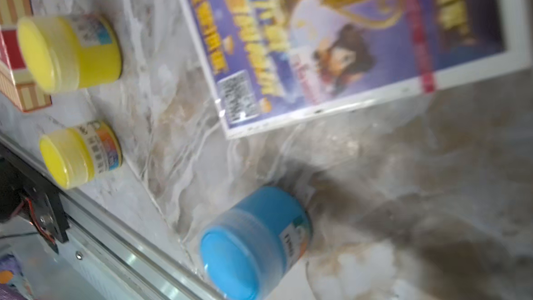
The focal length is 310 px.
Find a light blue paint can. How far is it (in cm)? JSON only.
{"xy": [257, 239], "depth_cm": 10.8}
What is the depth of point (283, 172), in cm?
12.6
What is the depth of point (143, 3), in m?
0.14
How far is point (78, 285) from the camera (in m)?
0.40
